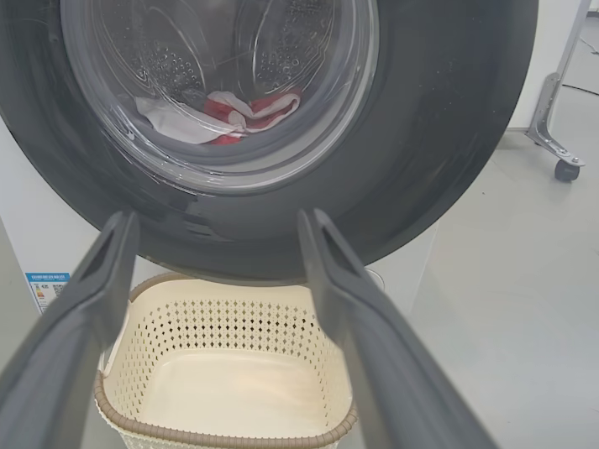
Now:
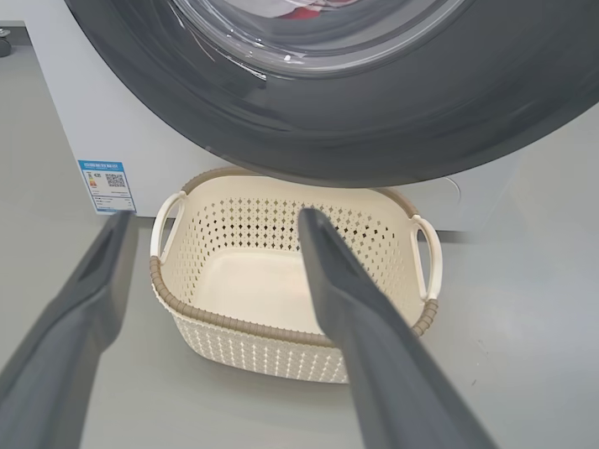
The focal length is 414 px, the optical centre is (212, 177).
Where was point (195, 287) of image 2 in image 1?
[143, 397]
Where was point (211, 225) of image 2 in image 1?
[158, 329]
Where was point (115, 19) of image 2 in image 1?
[59, 150]
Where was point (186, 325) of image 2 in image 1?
[134, 441]
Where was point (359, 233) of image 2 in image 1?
[298, 327]
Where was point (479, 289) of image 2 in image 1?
hidden
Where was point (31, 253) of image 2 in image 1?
out of view
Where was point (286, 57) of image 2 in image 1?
[212, 177]
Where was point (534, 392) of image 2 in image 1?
out of view
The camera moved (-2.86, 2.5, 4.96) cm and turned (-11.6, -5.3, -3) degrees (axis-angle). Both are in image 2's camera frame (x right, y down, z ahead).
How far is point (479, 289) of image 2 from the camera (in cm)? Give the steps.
Same point in image 1: hidden, so can't triangulate
Depth ≈ 54.4 cm
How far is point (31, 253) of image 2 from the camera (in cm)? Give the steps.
Same point in image 1: out of view, so can't triangulate
Depth ≈ 62.0 cm
